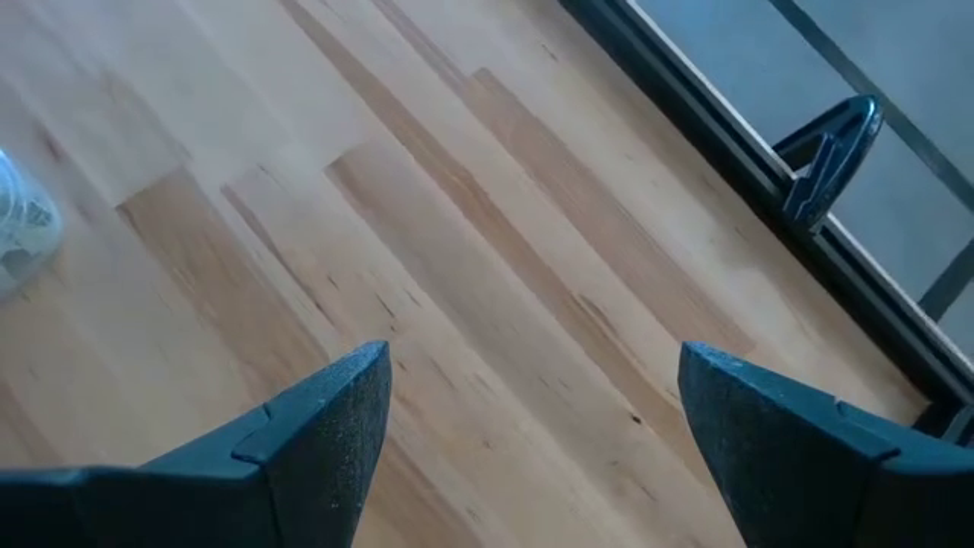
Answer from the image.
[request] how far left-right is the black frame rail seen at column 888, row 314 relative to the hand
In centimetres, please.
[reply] 21.5 centimetres right.
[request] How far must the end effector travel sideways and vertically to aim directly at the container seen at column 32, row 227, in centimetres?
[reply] 20.9 centimetres left and 0.1 centimetres up.
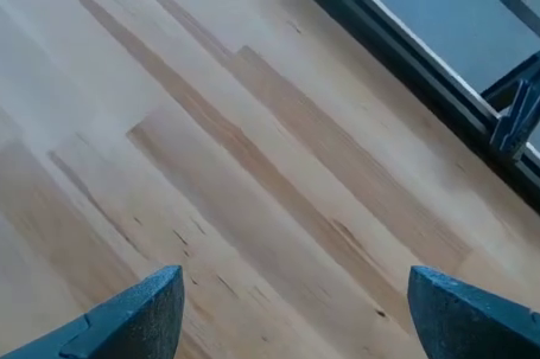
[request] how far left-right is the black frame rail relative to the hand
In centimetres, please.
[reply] 13.7 centimetres right.
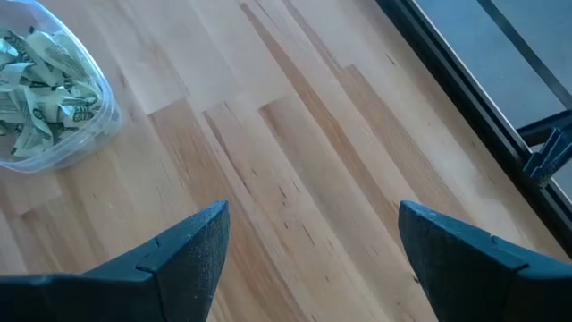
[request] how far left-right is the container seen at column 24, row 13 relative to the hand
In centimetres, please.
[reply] 20.3 centimetres left.
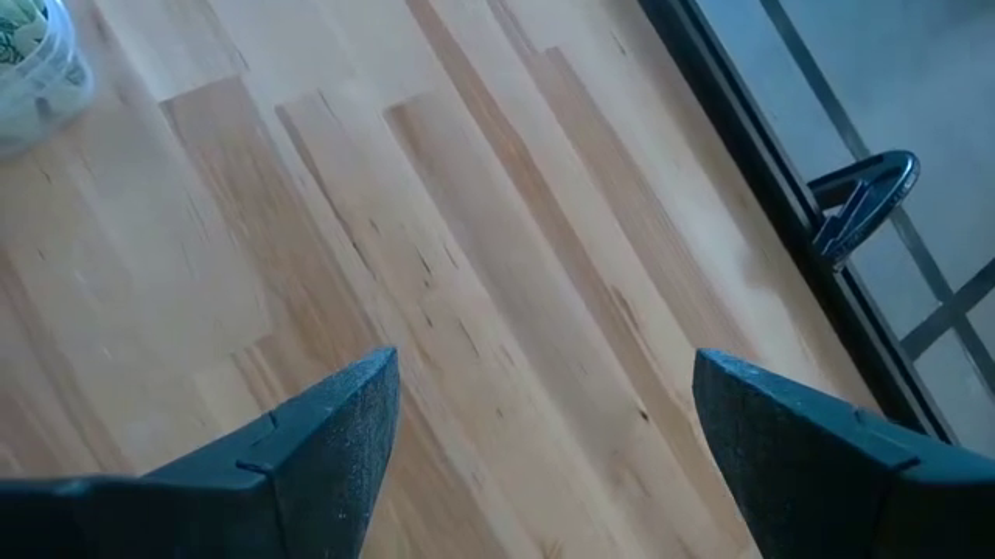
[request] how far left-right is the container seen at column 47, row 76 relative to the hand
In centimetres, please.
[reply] 18.3 centimetres left.
